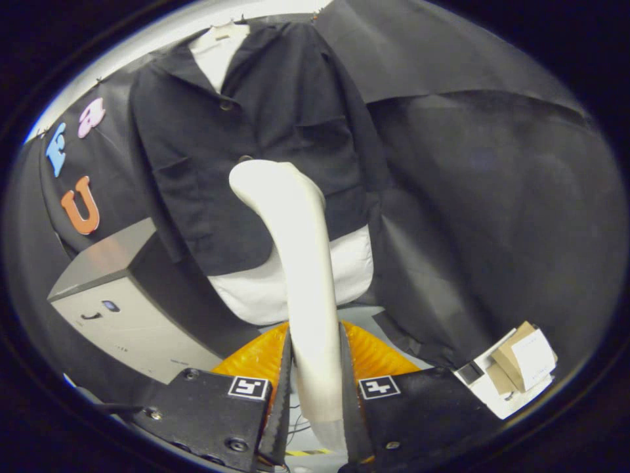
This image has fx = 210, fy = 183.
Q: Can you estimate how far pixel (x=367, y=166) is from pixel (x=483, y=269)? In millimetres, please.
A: 498 millimetres
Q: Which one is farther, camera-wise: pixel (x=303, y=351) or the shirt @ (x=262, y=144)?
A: the shirt @ (x=262, y=144)
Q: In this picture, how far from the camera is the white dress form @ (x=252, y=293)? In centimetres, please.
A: 37.7 centimetres
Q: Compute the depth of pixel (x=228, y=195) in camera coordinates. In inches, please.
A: 12.2 inches
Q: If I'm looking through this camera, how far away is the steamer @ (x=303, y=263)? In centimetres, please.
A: 12.7 centimetres
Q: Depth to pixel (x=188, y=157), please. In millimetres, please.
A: 266 millimetres
